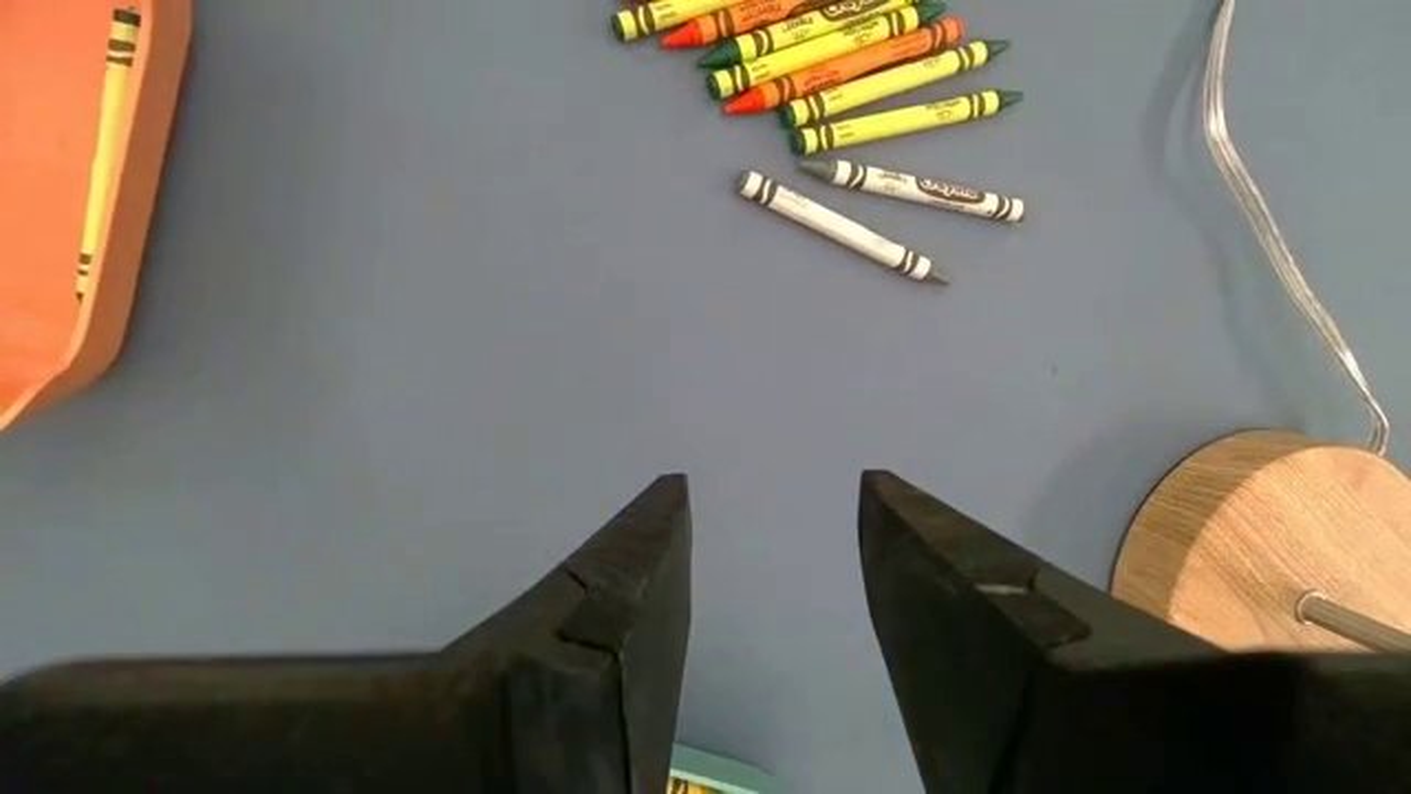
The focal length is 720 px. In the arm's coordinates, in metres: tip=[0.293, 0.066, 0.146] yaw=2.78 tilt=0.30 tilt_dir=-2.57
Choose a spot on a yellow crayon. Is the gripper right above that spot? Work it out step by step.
Yellow crayon: at (962, 109)
Going straight down, the gripper lands at: (659, 394)
Offset right in the image ≈ 0.111 m
Offset up in the image ≈ 0.104 m
Image right, in the arm's axes = (cos(yaw), sin(yaw)) = (cos(2.78), sin(2.78)) = (-0.935, 0.354)
Image up, in the arm's axes = (-sin(yaw), cos(yaw)) = (-0.354, -0.935)
Move = offset right × image right + offset up × image up = 0.111 × (-0.935, 0.354) + 0.104 × (-0.354, -0.935) = (-0.141, -0.058) m
New position = tip + move = (0.293, 0.066) + (-0.141, -0.058) = (0.152, 0.008) m
Length of the move = √((-0.141)² + (-0.058)²) = 0.152 m
Lined up (within 0.02 m)? 0.152 ≥ 0.02, so no
